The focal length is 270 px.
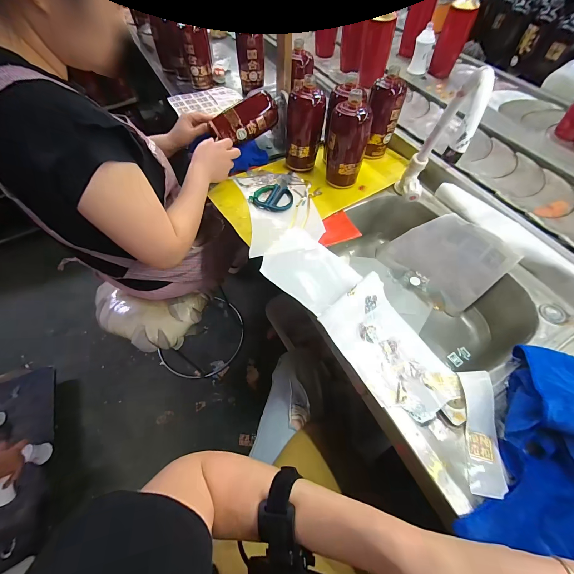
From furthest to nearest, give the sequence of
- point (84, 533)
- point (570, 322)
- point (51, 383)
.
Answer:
point (51, 383)
point (570, 322)
point (84, 533)

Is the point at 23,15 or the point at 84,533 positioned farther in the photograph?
the point at 23,15

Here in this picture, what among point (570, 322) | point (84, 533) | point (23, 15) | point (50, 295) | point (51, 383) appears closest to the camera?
point (84, 533)

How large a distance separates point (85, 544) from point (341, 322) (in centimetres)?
38.9

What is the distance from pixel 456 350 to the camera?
0.594 m

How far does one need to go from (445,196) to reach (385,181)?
143 mm

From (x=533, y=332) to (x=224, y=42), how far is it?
163.9 centimetres

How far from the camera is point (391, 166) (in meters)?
0.704

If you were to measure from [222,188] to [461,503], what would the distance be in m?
0.692

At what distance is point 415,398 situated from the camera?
1.340 feet

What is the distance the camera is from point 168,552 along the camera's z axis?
0.288 metres

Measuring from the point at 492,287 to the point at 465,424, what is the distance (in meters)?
0.325

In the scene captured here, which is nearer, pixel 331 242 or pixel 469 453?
pixel 469 453

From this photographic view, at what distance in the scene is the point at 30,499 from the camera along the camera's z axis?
2.887 feet

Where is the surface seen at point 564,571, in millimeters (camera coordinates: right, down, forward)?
(196, 201, 191)

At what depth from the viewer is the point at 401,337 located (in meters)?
0.464

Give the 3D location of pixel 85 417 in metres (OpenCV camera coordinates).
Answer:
(-0.769, 0.496, 1.029)

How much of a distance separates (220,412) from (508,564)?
100.5cm

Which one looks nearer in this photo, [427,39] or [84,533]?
[84,533]

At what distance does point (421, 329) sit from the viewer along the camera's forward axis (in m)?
0.645

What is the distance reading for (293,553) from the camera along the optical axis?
0.811ft

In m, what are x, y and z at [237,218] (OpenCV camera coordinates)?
(-0.107, -0.150, 0.587)

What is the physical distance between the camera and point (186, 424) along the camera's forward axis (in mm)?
1030
